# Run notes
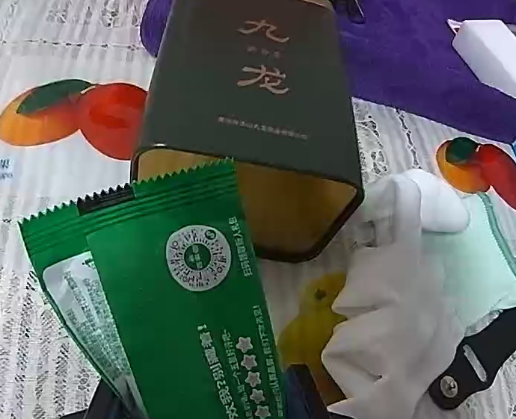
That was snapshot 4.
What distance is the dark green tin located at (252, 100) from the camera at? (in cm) Approx. 15.8 cm.
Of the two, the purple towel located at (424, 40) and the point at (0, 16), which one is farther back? The purple towel located at (424, 40).
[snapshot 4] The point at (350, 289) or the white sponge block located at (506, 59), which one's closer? The point at (350, 289).
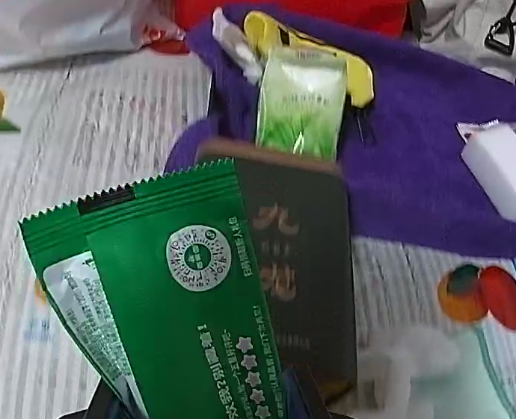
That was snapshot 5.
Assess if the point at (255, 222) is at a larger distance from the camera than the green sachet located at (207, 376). Yes.
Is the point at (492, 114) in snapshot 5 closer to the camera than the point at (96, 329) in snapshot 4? No.
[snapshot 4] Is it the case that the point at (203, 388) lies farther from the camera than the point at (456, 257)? No.
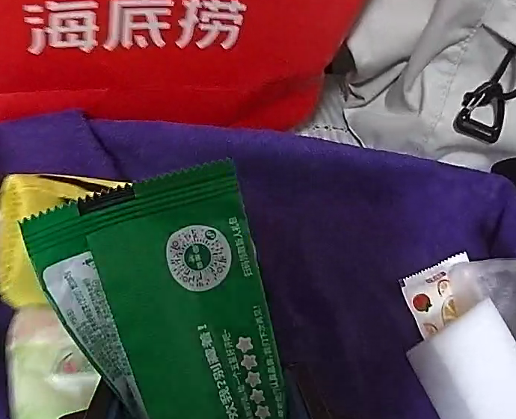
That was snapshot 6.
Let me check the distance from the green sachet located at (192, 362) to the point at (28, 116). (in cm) Approx. 16.5 cm.
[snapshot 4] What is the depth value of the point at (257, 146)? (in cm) Approx. 14.8 cm.
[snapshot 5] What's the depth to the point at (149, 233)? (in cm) Approx. 10.4 cm.
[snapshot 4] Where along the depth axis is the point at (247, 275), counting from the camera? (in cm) Approx. 11.1 cm.
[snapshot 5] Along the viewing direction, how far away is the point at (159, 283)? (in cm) Approx. 10.2 cm.
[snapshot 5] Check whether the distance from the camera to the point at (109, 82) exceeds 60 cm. No.
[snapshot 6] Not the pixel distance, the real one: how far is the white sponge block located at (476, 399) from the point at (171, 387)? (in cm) Approx. 16.7 cm.
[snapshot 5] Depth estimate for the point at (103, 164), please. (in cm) Approx. 28.8 cm.
